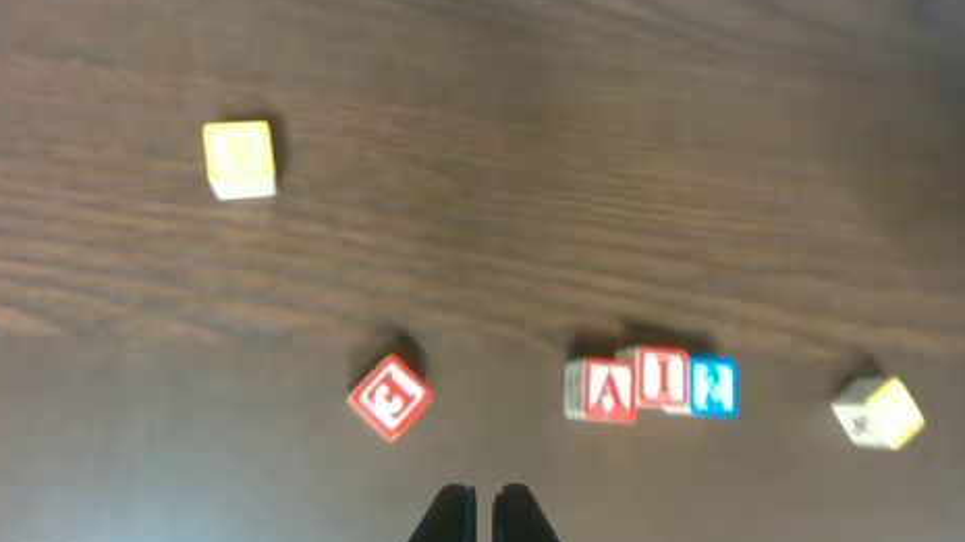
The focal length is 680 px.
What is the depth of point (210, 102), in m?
0.36
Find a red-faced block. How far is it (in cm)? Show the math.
Position in the image: (663, 370)
Opposite edges: (654, 347), (654, 408)
Span in the image = 408 - 347 = 61 px
Physical span ≈ 3.2 cm
Depth = focal length × physical span / span in the image = 680 × 3.2 / 61 = 35.7 cm
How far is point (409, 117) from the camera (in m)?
0.39
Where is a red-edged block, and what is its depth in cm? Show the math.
Position in the image: (389, 399)
Opposite edges: (366, 423), (415, 374)
Span in the image = √((415 - 366)² + (423 - 374)²) = 69 px
Physical span ≈ 3.2 cm
Depth = focal length × physical span / span in the image = 680 × 3.2 / 69 = 31.5 cm
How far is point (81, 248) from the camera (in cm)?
33.2
